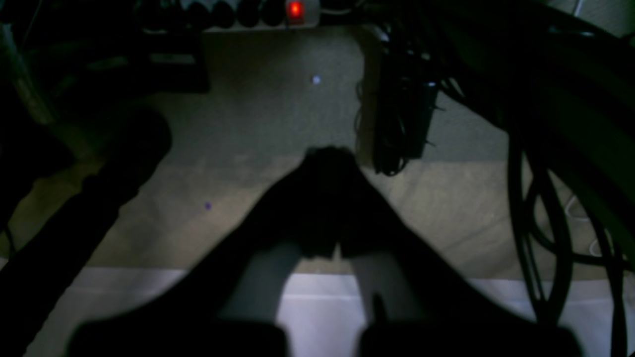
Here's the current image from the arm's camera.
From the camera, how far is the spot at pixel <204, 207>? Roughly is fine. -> 55 centimeters.
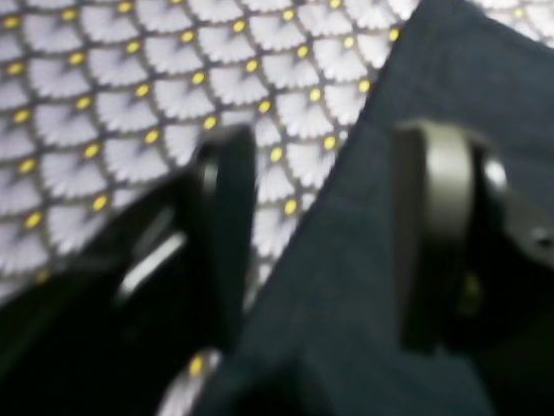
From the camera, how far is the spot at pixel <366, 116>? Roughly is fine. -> 28 centimeters.
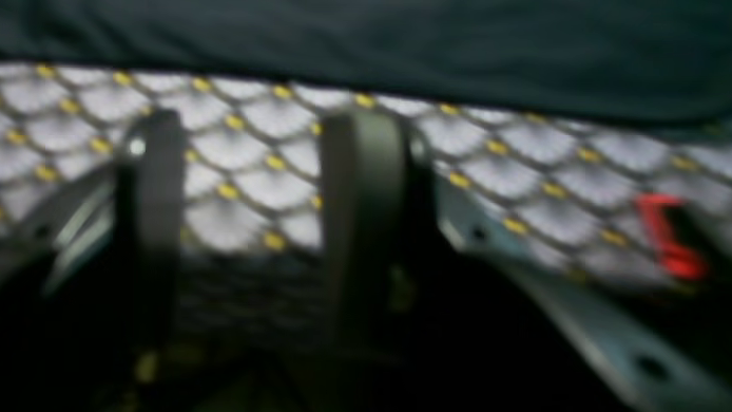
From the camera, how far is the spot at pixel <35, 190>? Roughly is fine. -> 22 centimeters.
